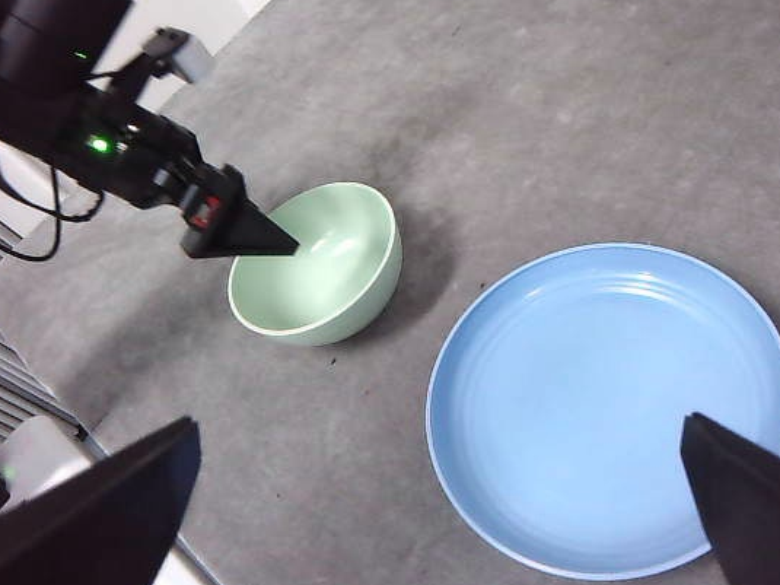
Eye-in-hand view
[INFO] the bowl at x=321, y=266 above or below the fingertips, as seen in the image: above
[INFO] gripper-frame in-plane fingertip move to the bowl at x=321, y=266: left: 4 inches and down: 4 inches
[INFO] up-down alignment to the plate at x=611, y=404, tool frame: down: 5 inches
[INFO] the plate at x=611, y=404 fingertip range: 11 inches
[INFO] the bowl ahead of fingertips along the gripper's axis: 15 inches
